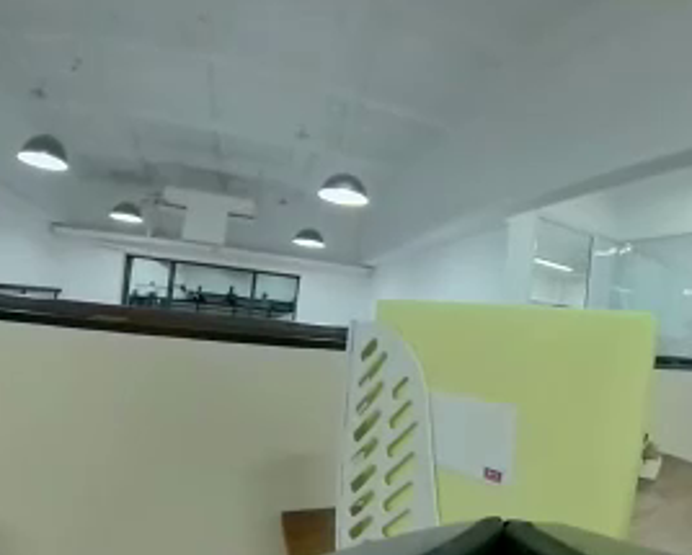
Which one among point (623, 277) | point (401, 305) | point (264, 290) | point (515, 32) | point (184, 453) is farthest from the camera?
point (264, 290)

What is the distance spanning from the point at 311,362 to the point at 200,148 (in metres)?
5.399

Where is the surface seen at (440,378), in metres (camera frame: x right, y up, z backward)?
(0.062, -0.069, -0.255)

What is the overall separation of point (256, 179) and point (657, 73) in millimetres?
5105

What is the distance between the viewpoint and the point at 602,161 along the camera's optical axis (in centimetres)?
230.6

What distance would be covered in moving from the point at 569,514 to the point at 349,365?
21.1cm

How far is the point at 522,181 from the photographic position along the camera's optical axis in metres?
3.079

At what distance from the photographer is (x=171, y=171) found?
5787mm

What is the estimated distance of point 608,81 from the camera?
90.59 inches

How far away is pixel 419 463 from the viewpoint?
0.824ft

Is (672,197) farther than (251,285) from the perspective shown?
No

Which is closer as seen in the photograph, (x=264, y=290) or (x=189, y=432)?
(x=189, y=432)

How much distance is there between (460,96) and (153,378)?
4.038 metres

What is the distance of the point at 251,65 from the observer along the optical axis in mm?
3829

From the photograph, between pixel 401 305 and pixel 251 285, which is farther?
pixel 251 285

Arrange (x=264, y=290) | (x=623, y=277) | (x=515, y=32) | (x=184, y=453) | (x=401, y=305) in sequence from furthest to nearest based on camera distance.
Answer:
(x=264, y=290)
(x=623, y=277)
(x=515, y=32)
(x=184, y=453)
(x=401, y=305)

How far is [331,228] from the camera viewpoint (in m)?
6.412

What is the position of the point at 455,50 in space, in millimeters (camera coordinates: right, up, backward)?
(836, 2051, -3203)

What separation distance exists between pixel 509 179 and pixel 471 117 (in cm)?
107.2

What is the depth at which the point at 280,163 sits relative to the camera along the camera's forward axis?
216.40 inches

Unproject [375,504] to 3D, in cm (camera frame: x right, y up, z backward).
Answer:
(1.4, -17.8, -28.1)

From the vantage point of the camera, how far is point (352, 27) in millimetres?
3203

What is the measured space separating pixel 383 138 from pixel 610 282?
3.215 metres
